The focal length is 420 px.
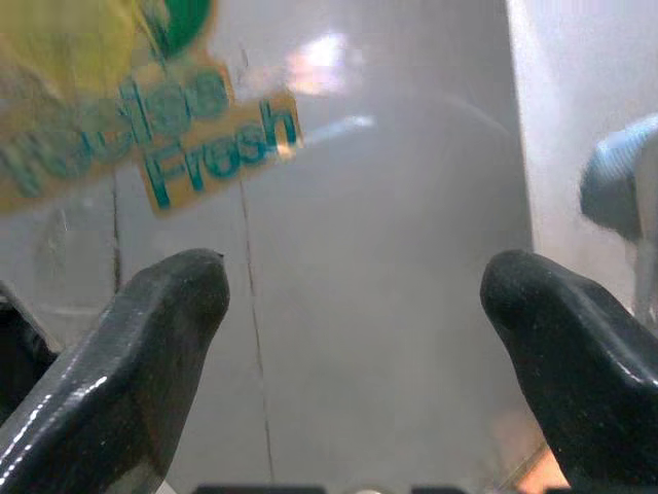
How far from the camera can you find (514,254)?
0.093 metres

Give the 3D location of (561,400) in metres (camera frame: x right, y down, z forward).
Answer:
(0.040, 0.027, 0.073)

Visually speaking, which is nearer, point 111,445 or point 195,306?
point 111,445

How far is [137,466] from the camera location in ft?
0.207

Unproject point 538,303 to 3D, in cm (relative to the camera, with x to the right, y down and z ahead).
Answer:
(3.9, 1.1, 7.8)

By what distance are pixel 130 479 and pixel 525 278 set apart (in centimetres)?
7.7

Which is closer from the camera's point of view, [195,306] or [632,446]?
[632,446]

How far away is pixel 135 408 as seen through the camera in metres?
0.060

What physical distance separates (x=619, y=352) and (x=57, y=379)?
0.078 meters

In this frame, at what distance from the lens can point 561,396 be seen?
0.239ft

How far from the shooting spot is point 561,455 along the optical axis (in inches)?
2.91

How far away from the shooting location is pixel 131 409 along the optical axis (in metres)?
0.059

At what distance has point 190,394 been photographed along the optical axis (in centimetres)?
8.4

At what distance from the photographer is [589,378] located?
6.4 centimetres

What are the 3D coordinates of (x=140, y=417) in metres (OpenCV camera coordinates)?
(-0.028, 0.025, 0.062)

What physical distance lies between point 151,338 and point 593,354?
0.067 meters

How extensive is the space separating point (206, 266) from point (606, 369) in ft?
0.241

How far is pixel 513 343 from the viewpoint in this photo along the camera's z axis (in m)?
0.092

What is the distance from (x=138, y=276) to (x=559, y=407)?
0.260 ft

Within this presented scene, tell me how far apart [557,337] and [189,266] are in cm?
7.0
